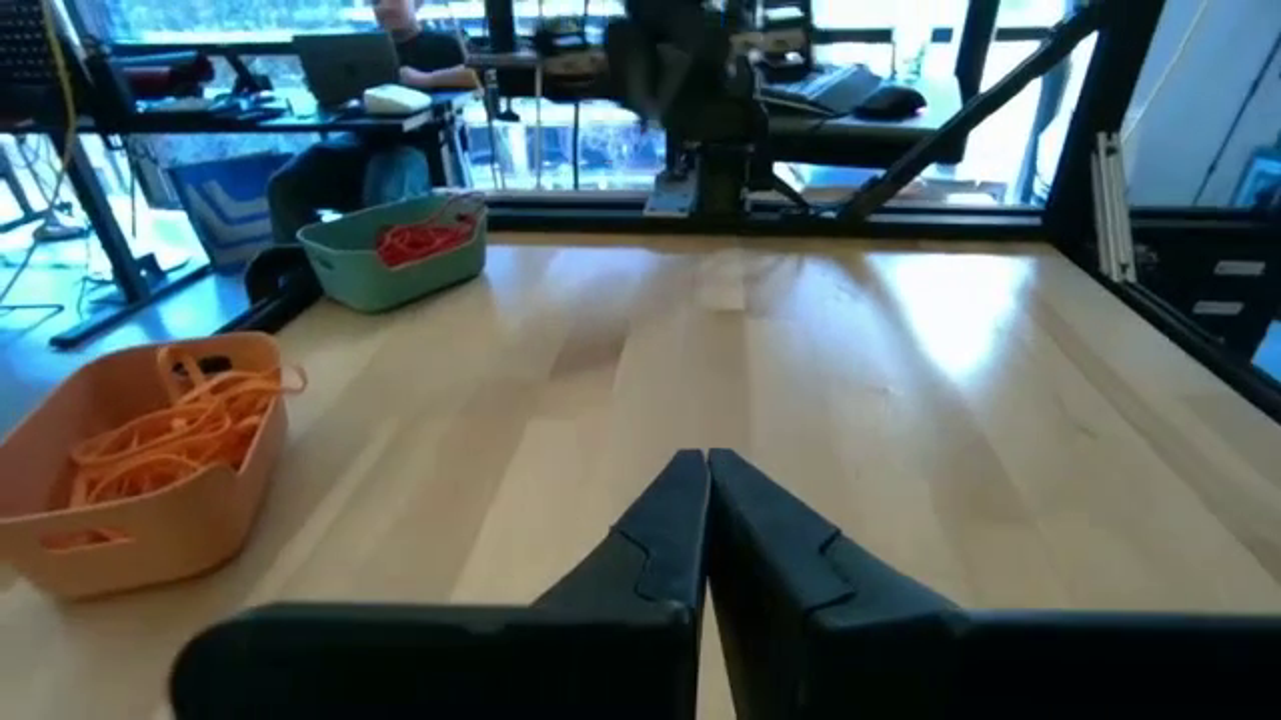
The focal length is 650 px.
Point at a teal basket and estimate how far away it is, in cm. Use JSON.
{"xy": [363, 283], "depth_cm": 52.0}
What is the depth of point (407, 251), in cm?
55.7
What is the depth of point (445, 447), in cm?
38.4
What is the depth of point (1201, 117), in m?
2.81
